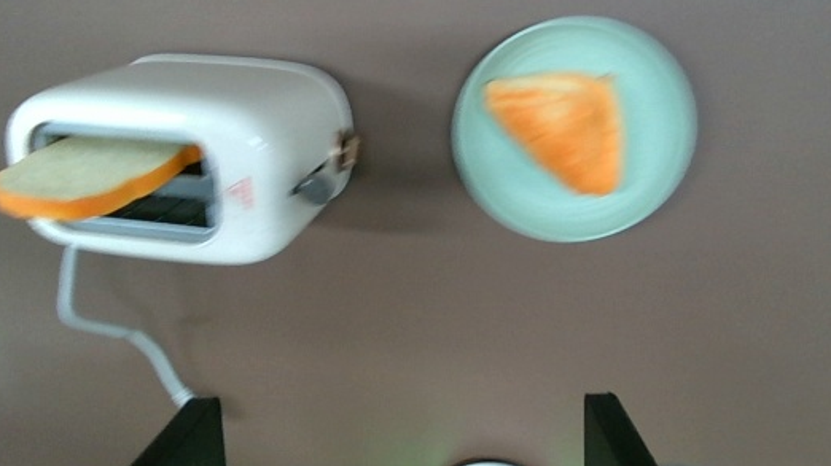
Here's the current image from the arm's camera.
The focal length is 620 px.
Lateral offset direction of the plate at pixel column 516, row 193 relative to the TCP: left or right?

Should be right.

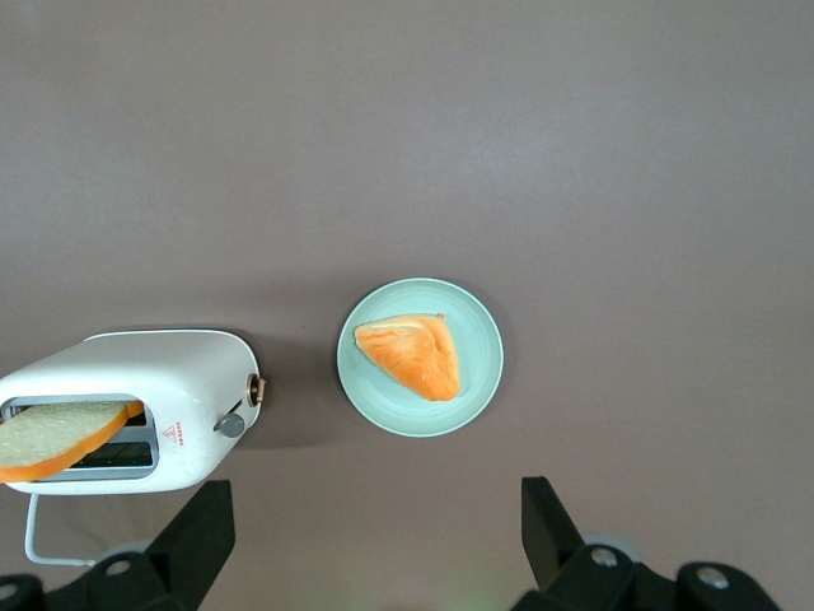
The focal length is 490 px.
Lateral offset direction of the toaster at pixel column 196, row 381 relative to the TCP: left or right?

Should be left.

